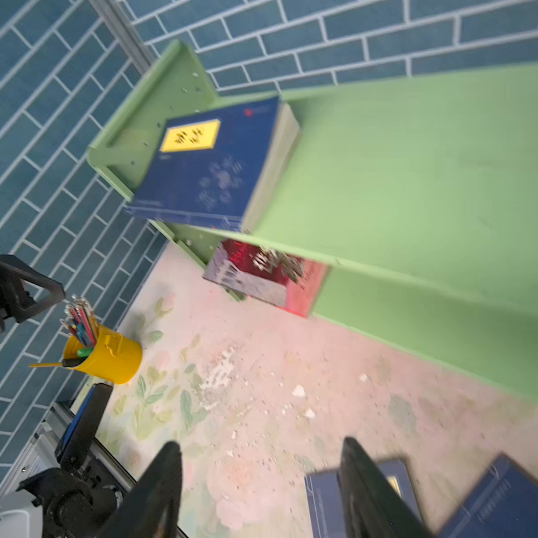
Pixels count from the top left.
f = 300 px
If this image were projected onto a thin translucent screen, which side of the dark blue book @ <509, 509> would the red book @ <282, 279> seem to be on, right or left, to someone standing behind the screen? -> right
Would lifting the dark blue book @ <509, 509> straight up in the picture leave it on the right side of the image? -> yes
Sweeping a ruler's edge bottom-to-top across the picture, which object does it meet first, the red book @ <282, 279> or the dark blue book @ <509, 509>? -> the dark blue book
